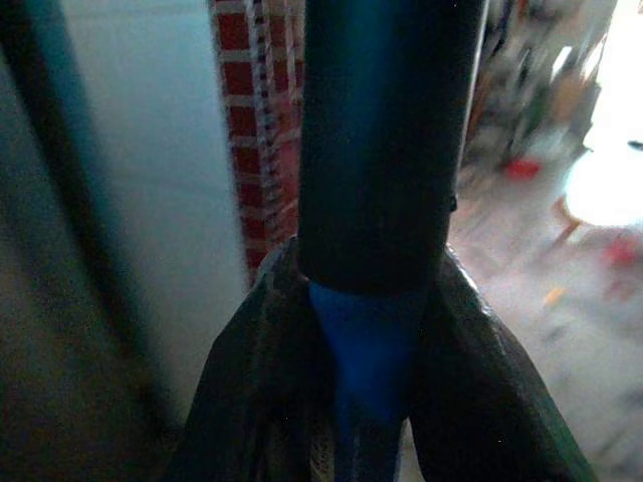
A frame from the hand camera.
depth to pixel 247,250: 60 centimeters
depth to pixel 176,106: 56 centimeters
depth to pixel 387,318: 6 centimeters
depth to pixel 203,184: 59 centimeters
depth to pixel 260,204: 55 centimeters
